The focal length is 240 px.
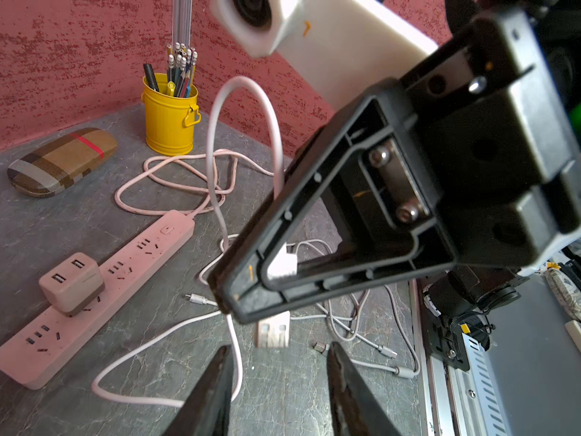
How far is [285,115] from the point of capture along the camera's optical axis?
68.1 centimetres

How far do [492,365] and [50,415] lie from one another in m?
0.59

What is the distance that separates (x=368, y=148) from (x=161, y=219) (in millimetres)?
341

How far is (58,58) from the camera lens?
1.308 feet

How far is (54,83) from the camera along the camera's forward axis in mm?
409

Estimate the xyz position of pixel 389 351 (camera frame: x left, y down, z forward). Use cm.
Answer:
(-14.5, 18.3, 36.9)

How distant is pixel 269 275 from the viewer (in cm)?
8.3

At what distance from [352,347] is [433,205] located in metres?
0.33

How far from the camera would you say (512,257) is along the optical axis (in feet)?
0.25

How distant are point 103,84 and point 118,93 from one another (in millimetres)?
45

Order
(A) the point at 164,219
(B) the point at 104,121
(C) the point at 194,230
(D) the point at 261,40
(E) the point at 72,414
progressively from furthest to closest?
(B) the point at 104,121 > (C) the point at 194,230 > (A) the point at 164,219 > (E) the point at 72,414 > (D) the point at 261,40

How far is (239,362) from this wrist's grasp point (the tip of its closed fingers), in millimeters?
230

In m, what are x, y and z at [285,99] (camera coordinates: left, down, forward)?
(0.015, -0.299, 0.658)

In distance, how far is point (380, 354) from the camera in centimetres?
36.6

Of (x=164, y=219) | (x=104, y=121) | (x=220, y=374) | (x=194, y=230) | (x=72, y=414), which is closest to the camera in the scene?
(x=220, y=374)

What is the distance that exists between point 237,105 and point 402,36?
692 mm

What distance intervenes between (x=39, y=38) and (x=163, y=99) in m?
0.19

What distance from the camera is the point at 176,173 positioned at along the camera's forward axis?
466mm

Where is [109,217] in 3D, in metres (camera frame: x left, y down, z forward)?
(0.271, 0.000, 0.353)

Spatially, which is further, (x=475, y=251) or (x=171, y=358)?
(x=171, y=358)

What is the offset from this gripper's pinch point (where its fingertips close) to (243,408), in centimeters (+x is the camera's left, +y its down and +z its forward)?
(4.7, 14.2, 16.8)

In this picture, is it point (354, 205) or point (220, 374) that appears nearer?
point (220, 374)

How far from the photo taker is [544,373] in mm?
456

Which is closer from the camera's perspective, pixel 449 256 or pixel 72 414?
pixel 449 256

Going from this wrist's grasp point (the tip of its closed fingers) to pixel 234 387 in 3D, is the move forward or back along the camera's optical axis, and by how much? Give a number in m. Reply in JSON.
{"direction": "forward", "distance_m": 0.178}

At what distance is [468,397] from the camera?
367 millimetres

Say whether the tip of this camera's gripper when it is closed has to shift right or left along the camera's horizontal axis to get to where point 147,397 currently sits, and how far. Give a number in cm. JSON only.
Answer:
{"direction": "left", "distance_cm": 13.9}
